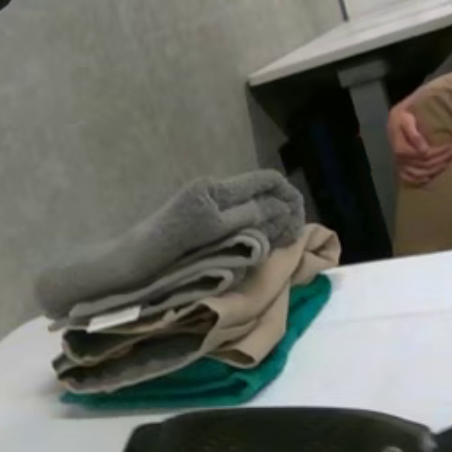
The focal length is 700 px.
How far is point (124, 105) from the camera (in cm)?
128.1
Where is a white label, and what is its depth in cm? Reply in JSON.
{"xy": [121, 316], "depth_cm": 56.1}
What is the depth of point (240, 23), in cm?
180.7
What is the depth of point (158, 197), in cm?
132.6
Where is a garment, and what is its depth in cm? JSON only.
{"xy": [238, 325], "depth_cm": 53.9}
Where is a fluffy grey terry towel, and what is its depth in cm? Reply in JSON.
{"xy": [211, 208], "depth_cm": 53.8}
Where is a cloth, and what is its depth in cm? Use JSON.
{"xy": [208, 381], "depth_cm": 55.8}
